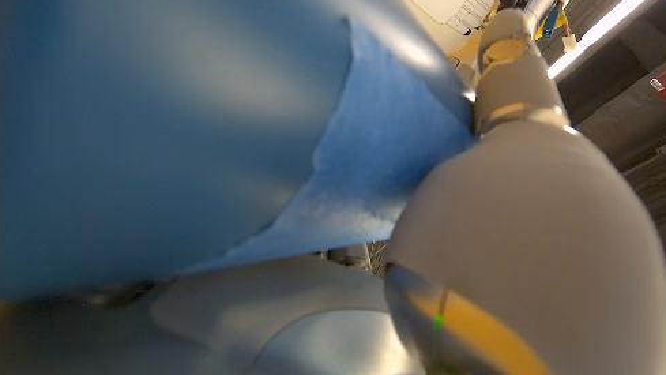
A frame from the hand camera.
Looking at point (624, 105) and point (38, 109), the one further back is point (624, 105).
Relative to the camera, point (8, 152) sits at a depth of 52 mm.
Point (59, 12) sits 49 mm from the camera.
Point (49, 4) is at a depth of 49 mm.
